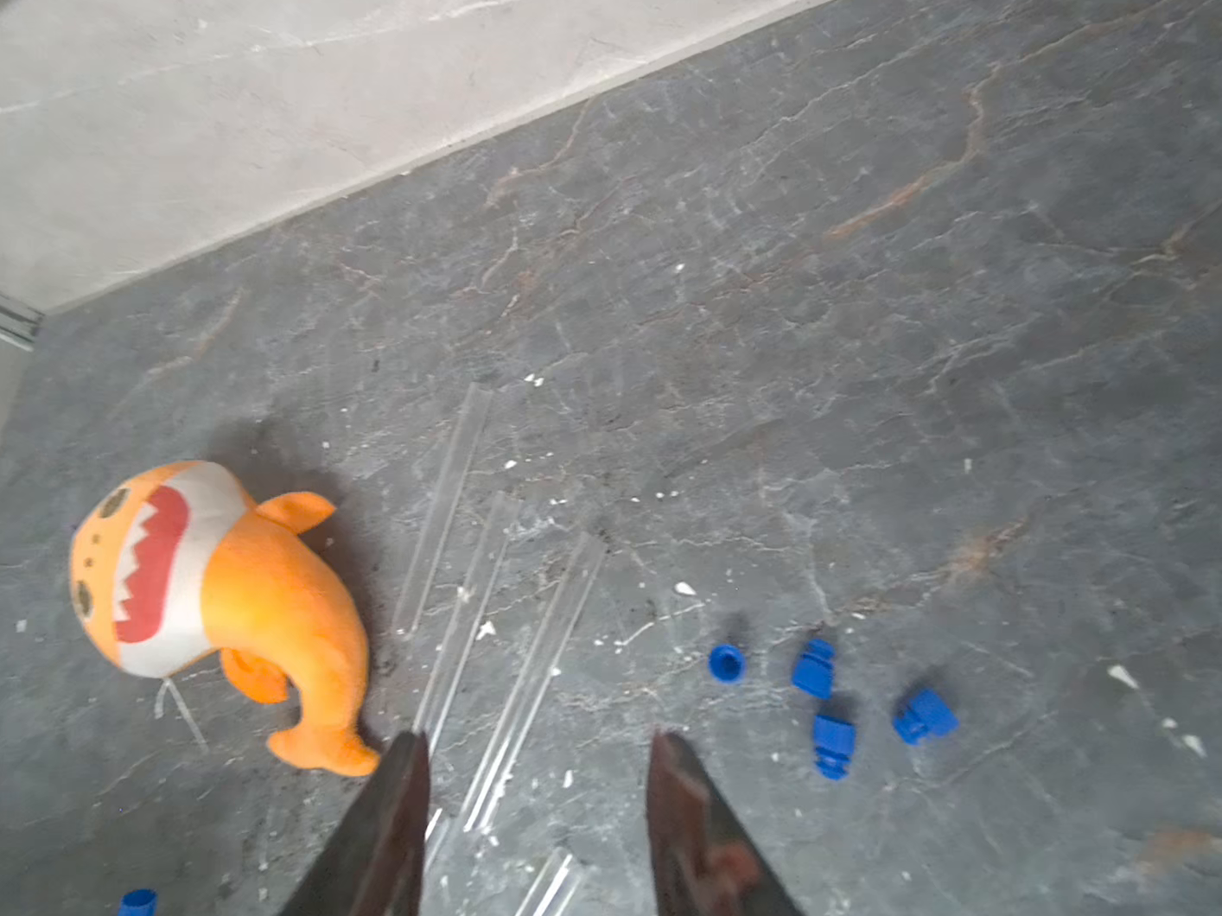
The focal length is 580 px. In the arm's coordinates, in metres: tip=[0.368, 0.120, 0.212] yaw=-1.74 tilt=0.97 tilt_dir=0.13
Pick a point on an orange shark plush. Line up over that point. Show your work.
Orange shark plush: at (196, 574)
Spot straight below the gripper: (720, 735)
Gap right in the image ≈ -0.260 m
Gap up in the image ≈ 0.072 m
Image right, in the arm's axes = (cos(yaw), sin(yaw)) = (cos(-1.74), sin(-1.74)) = (-0.168, -0.986)
Image up, in the arm's axes = (-sin(yaw), cos(yaw)) = (0.986, -0.168)
Move = gap right × image right + gap up × image up = -0.260 × (-0.168, -0.986) + 0.072 × (0.986, -0.168) = (0.115, 0.244) m
New position = tip + move = (0.368, 0.120) + (0.115, 0.244) = (0.483, 0.364) m
Length of the move = √(0.115² + 0.244²) = 0.270 m
Already lined up (within 0.02 m)? 0.270 ≥ 0.02, so no
